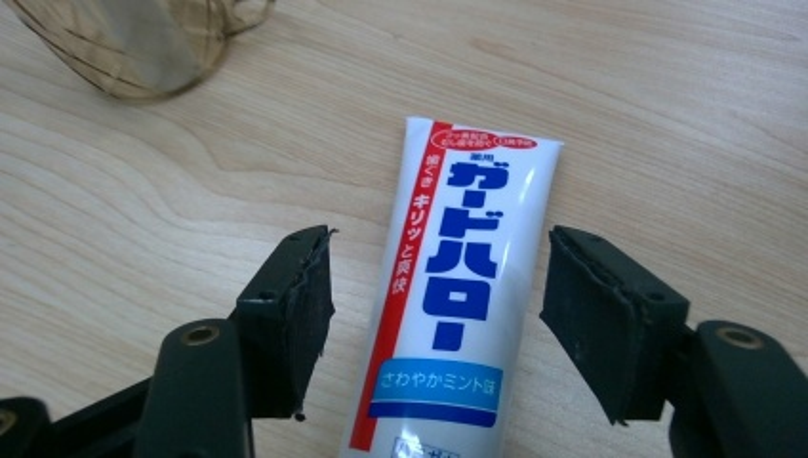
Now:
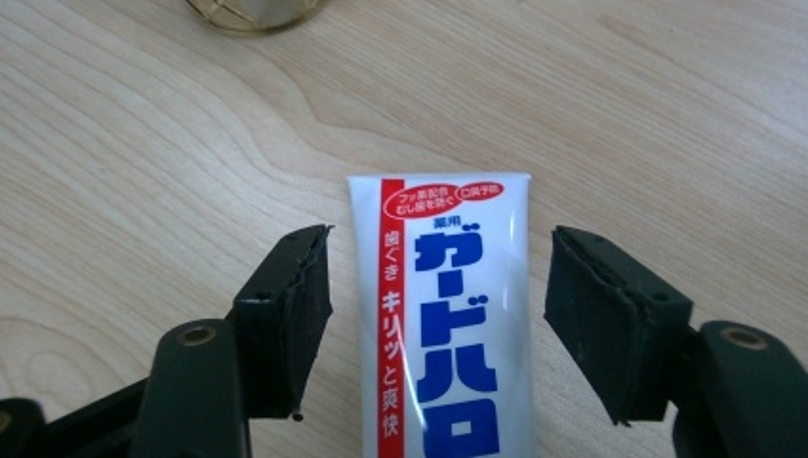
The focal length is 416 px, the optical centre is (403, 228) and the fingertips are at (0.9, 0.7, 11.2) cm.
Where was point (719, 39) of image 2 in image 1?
[576, 45]
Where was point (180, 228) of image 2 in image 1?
[90, 287]
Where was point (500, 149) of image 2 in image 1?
[390, 168]
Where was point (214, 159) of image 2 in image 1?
[122, 218]
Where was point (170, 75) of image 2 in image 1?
[77, 148]
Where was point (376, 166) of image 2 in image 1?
[276, 201]
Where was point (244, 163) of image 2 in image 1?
[152, 217]
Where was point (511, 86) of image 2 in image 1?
[396, 111]
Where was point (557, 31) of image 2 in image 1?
[433, 58]
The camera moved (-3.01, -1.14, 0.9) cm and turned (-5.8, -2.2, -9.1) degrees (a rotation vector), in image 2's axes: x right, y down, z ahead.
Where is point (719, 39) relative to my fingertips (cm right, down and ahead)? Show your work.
In image 1: (576, 45)
Lens distortion: small
Corrected for the turn = (576, 45) rotated by (5.8, 2.2, 9.1) degrees = (636, 22)
Disparity in x = 636 - 719 = -83 px
Pixels from centre = 636 - 403 = 233 px
Depth = (focal length * move right - pixels from centre * move ahead) / disparity = (416 * (-3.01) - 233 * 0.9) / (-83) = (-1252.16 - 209.7) / (-83) = -1461.86 / (-83) = 17.6 cm
Right of the camera ~ 13.5 cm
Down from the camera ~ -8.1 cm
Offset = (right, down, depth) - fingertips = (13.5, -8.1, 17.6) - (0.9, 0.7, 11.2) = (12.6, -8.8, 6.4) cm
Between the fingers? no
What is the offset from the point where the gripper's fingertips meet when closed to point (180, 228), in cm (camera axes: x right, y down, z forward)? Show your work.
In image 1: (90, 287)
Lens distortion: small
Corrected for the turn = (90, 287) rotated by (5.8, 2.2, 9.1) degrees = (113, 196)
Disparity in x = 113 - 180 = -67 px
Pixels from centre = 113 - 403 = -290 px
Depth = (focal length * move right - pixels from centre * move ahead) / disparity = (416 * (-3.01) - (-290) * 0.9) / (-67) = (-1252.16 - (-261)) / (-67) = -991.16 / (-67) = 14.8 cm
Right of the camera = (x - centre x) * depth / focal length = (180 - 403) * 14.8 / 416 = -7.9 cm
Down from the camera = (y - centre y) * depth / focal length = (228 - 228) * 14.8 / 416 = 0.0 cm
Offset = (right, down, depth) - fingertips = (-7.9, 0.0, 14.8) - (0.9, 0.7, 11.2) = (-8.8, -0.7, 3.6) cm
Between the fingers? no
